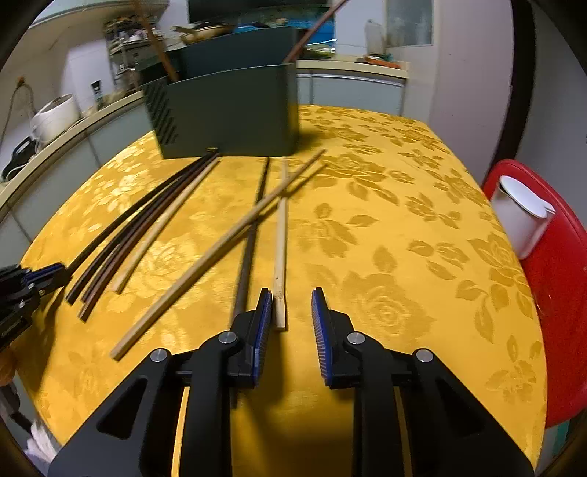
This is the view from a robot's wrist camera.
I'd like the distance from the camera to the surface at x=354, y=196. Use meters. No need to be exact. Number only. 0.20
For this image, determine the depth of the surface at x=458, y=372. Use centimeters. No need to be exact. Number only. 9
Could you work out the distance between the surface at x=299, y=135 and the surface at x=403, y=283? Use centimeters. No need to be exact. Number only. 26
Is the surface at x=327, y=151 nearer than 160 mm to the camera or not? nope
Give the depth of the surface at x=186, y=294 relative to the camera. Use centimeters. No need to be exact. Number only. 14
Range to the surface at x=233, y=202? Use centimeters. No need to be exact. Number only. 20
